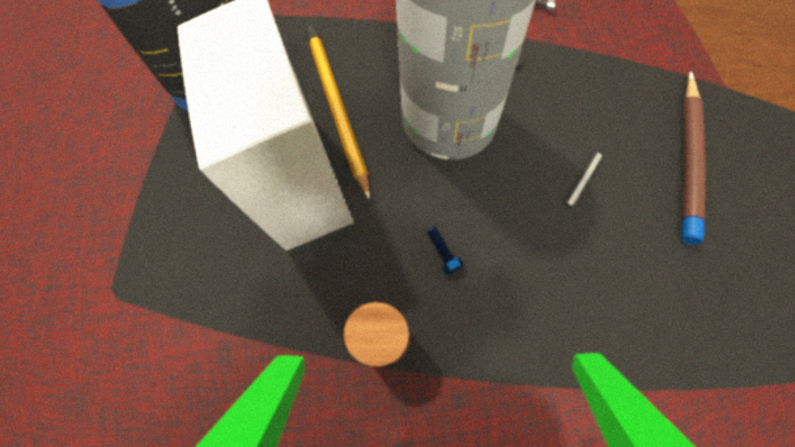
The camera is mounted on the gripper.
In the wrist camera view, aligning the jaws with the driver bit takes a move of 0.083 m right and 0.031 m up.
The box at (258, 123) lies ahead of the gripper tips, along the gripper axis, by 0.028 m.
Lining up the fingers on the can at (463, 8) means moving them 0.008 m right and 0.100 m up.
